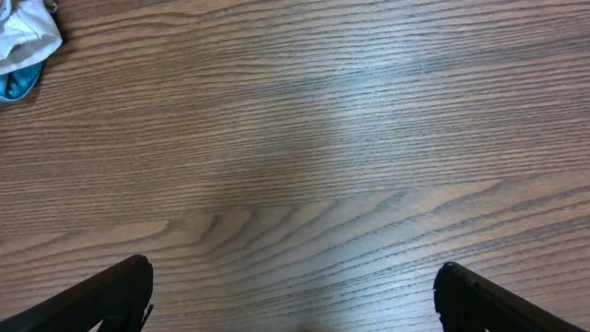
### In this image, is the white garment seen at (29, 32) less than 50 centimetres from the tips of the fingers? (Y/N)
Y

